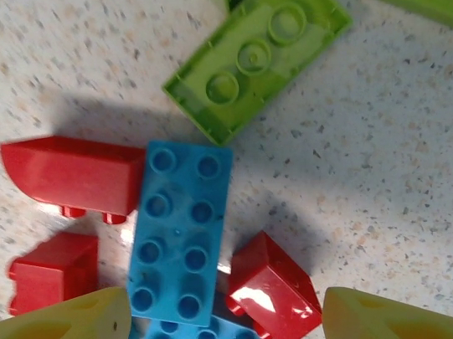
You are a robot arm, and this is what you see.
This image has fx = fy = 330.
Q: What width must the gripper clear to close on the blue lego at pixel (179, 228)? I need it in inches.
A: 1.2 in
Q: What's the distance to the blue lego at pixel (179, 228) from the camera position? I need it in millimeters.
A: 117 mm
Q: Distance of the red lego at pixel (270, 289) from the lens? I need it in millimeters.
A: 116 mm
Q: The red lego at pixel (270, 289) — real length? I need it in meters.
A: 0.042 m
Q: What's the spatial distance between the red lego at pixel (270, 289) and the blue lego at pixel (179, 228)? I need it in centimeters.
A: 3.9 cm
